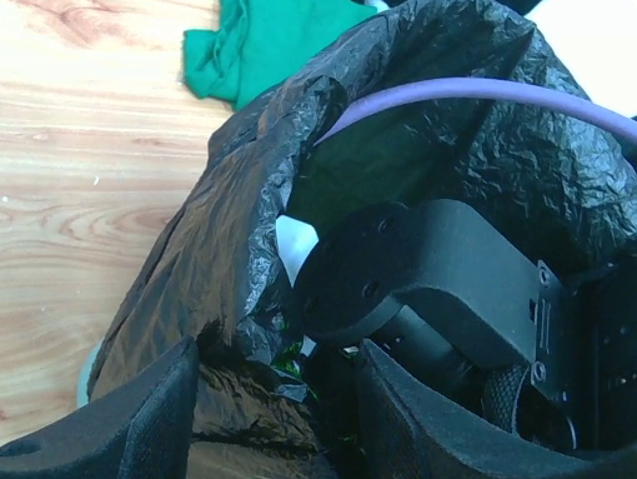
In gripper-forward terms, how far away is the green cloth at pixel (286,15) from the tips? 16.8 in from the fingertips.
